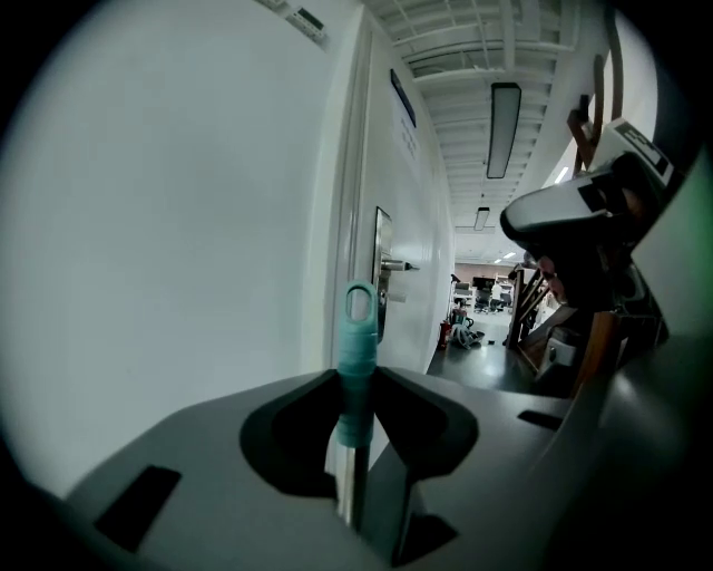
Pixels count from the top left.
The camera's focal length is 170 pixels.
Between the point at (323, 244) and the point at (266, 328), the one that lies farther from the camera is the point at (323, 244).
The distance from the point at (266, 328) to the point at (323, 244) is 0.118 m.
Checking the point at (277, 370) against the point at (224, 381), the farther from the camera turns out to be the point at (277, 370).
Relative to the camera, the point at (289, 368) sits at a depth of 0.196 m.
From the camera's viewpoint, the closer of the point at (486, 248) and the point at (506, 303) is the point at (506, 303).
